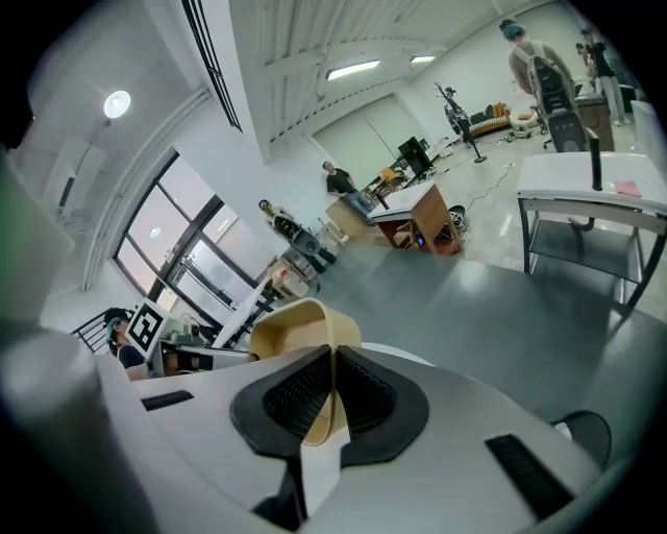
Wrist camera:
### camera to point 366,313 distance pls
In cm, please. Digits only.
130

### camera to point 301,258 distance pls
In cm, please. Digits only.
301

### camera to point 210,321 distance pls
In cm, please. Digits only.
335

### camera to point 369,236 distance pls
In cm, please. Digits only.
281

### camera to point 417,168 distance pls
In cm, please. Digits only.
370

